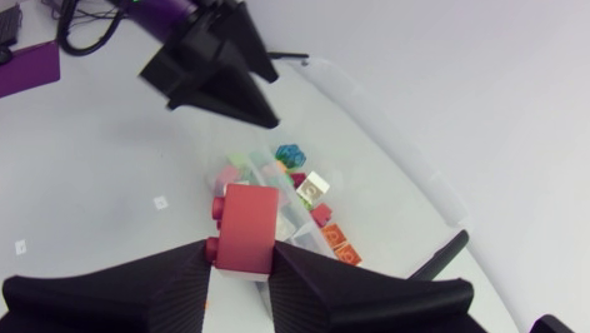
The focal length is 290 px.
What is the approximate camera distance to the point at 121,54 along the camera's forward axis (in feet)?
1.767

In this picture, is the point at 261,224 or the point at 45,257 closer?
the point at 261,224

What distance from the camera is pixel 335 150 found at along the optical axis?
35.5cm

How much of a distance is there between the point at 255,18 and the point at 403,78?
504 millimetres

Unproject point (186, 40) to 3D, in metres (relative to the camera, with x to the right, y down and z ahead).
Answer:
(-0.062, -0.076, 0.150)

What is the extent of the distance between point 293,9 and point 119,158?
23.06 inches

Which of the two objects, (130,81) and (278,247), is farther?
(130,81)

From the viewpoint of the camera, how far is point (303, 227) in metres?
0.167

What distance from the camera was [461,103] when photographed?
463 mm

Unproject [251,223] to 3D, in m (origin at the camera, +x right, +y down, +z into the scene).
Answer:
(-0.015, 0.020, 0.097)

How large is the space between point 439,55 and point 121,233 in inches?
23.32

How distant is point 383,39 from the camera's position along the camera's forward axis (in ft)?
1.779

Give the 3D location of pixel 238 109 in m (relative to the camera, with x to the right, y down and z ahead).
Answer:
(-0.040, -0.040, 0.196)

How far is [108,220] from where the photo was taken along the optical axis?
284 millimetres

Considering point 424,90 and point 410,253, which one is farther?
point 424,90

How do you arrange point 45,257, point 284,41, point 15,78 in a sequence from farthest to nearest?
point 284,41 → point 15,78 → point 45,257

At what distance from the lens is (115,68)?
49.4cm

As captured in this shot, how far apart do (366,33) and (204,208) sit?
0.491 metres

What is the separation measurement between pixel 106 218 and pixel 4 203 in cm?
16.4

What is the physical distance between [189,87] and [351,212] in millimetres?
255

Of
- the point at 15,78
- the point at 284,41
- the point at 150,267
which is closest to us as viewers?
the point at 150,267

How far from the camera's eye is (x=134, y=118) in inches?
16.37

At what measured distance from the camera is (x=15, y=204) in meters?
0.232
